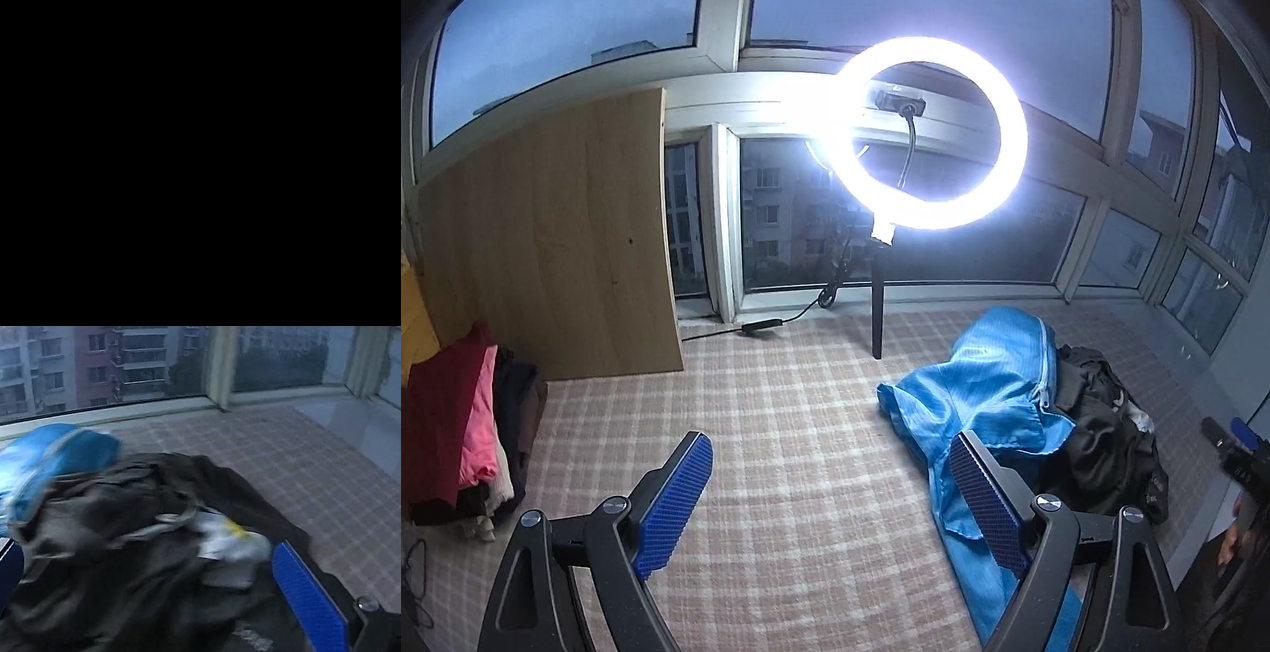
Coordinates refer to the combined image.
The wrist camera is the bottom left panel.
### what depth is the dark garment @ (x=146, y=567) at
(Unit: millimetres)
Somewhere near 268 mm.

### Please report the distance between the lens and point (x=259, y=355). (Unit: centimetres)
Somewhere near 77.1 cm.

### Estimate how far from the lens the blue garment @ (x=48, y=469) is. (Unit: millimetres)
The blue garment @ (x=48, y=469) sits about 325 mm away.

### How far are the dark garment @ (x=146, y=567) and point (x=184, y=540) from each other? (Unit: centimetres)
Somewhere around 5.7 cm.

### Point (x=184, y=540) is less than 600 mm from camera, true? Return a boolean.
true

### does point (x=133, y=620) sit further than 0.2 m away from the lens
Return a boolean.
true

